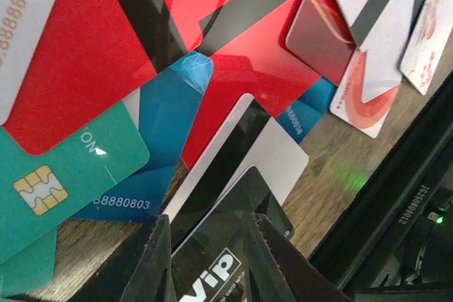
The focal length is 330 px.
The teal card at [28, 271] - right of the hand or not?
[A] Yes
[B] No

B

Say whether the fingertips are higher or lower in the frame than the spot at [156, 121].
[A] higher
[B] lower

B

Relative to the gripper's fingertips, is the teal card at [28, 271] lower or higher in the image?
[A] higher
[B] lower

B

